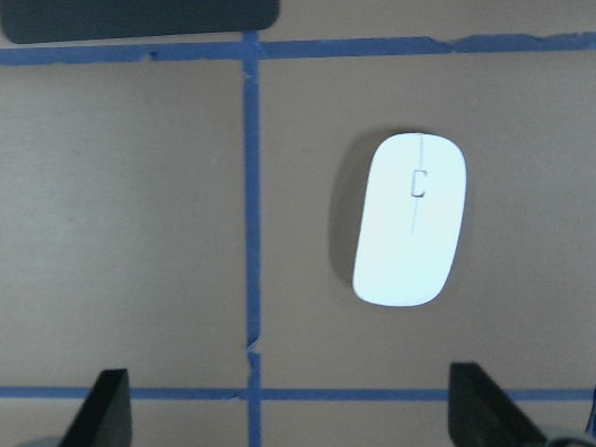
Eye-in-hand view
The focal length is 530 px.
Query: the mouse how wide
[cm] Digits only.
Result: 5.8
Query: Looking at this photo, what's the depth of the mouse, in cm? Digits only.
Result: 30.5
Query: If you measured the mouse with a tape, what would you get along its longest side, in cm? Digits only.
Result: 11.2
